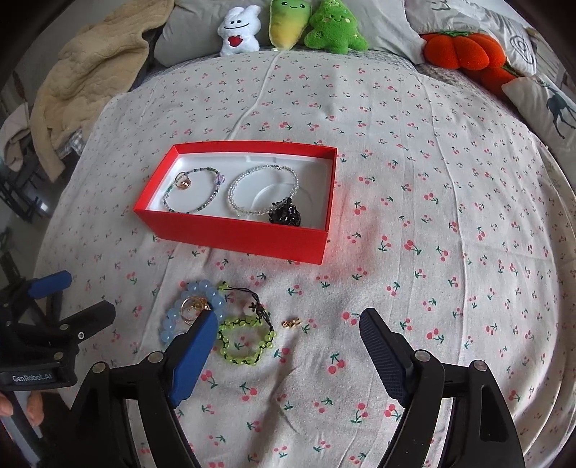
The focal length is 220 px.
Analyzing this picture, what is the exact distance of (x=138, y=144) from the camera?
302 millimetres

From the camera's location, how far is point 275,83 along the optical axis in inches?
11.94

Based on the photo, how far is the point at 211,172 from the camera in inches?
8.02

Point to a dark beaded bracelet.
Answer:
(190, 194)

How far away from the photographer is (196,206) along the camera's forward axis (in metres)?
0.189

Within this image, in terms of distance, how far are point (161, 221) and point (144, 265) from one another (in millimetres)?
65

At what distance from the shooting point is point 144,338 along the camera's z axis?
0.562 ft

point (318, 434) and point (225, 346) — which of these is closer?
point (318, 434)

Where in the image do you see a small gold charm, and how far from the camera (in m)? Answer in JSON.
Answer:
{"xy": [291, 323], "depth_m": 0.175}

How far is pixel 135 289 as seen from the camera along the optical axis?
195 millimetres

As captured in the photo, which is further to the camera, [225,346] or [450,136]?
[450,136]

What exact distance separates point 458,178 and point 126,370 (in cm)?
35.7

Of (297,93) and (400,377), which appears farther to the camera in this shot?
(297,93)

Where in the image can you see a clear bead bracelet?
[262, 190]

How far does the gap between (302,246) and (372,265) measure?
0.066 metres

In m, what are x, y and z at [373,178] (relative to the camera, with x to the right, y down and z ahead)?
(0.095, -0.084, 0.226)

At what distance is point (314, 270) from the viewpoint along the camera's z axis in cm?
19.0

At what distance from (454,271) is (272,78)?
1.325 ft

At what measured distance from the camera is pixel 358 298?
0.568ft

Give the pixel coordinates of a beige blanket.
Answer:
[83, 75]

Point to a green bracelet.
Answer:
(244, 341)

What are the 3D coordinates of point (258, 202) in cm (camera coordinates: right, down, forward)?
(-2.7, -4.4, 18.7)

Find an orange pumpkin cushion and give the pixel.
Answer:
[464,50]
